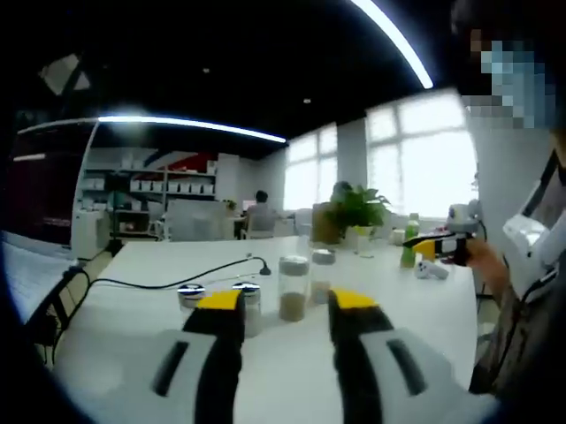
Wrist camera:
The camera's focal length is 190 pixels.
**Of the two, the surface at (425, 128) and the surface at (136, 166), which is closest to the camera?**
the surface at (425, 128)

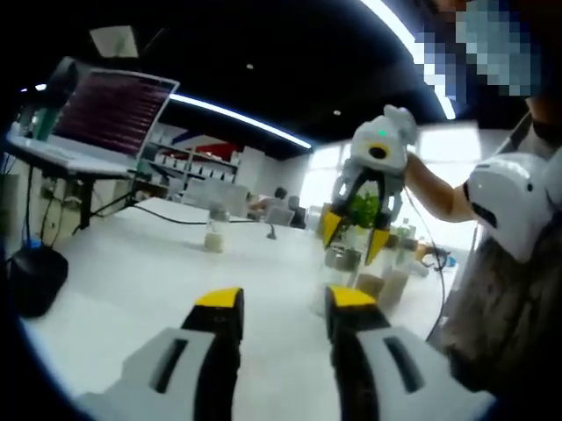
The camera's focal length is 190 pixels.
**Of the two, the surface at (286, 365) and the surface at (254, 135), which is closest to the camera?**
the surface at (286, 365)

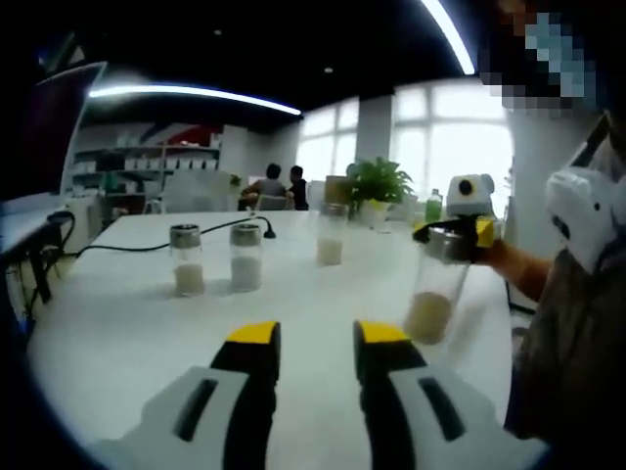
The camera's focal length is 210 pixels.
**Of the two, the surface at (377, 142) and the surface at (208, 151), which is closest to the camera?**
the surface at (377, 142)

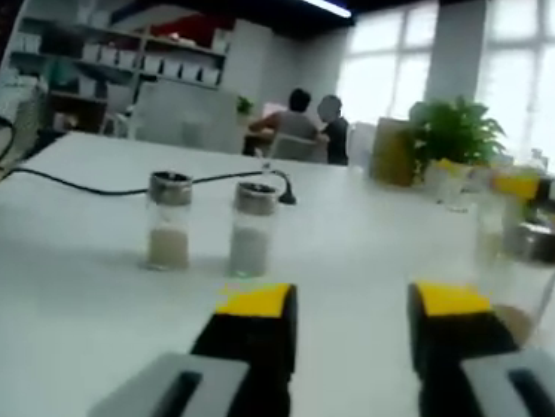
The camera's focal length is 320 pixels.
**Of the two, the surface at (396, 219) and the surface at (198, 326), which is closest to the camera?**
the surface at (198, 326)

